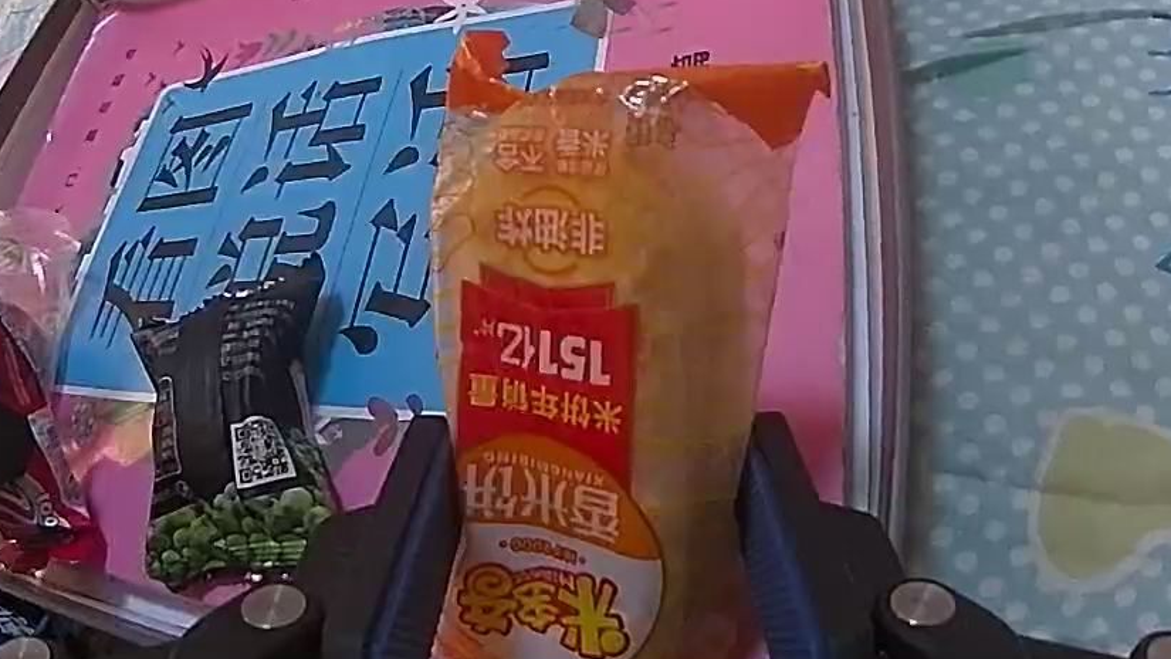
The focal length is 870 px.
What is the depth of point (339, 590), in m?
0.079
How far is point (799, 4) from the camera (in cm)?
19.5
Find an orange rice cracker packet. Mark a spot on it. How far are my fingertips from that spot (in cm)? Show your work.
Where the fingertips would meet: at (613, 455), depth ≈ 12.9 cm
Orange rice cracker packet: at (611, 216), depth ≈ 9.9 cm
Forward = object depth − fingertip depth = 9.9 − 12.9 = -3.0 cm
Right of the fingertips ≈ -0.1 cm
Down from the fingertips ≈ -3.6 cm
Total distance = √(forward² + right² + down²) = √((-3.0)² + (-0.1)² + (-3.6)²) = 4.7 cm
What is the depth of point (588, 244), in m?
0.100
